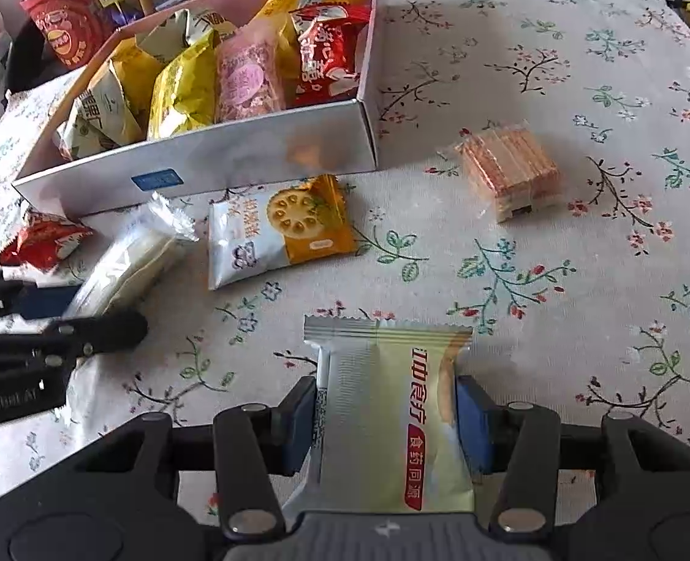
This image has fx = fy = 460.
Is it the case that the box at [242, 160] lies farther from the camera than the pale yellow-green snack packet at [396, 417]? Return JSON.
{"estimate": true}
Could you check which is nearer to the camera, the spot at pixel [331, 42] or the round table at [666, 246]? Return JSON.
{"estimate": "round table at [666, 246]"}
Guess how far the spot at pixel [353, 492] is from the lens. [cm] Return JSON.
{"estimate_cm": 11.4}
